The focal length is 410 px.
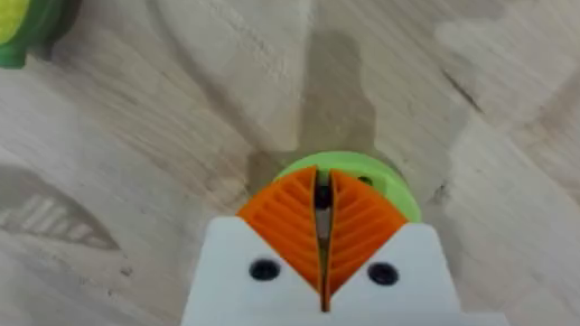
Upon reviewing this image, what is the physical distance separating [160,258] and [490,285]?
0.204 metres

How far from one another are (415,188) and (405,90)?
5.7cm

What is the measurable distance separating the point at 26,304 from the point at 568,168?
34.0 centimetres

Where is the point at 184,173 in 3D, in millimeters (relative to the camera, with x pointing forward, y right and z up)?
(229, -58, -6)

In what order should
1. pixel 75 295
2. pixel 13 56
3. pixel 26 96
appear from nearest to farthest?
1. pixel 13 56
2. pixel 26 96
3. pixel 75 295

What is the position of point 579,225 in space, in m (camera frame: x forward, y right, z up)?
(0.228, 0.167, -0.036)

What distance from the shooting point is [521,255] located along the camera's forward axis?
238 millimetres

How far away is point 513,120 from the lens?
0.204 meters

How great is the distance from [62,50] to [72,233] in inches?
4.27

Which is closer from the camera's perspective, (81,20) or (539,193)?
(81,20)

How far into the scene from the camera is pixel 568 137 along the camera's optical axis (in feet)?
0.676

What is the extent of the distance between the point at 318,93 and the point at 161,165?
9.4cm

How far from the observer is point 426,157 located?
8.49 inches

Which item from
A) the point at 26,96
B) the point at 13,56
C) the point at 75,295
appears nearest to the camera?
the point at 13,56

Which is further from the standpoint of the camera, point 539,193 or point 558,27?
point 539,193

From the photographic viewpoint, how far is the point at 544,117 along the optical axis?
0.664 ft

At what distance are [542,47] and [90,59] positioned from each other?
0.219 m

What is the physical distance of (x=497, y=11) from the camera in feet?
0.601

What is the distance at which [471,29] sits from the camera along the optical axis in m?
0.187

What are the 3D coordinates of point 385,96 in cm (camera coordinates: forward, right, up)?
(20.3, 4.8, 3.3)

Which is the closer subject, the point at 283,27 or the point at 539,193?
the point at 283,27

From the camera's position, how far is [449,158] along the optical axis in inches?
8.47

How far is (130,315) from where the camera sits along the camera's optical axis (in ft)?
0.905
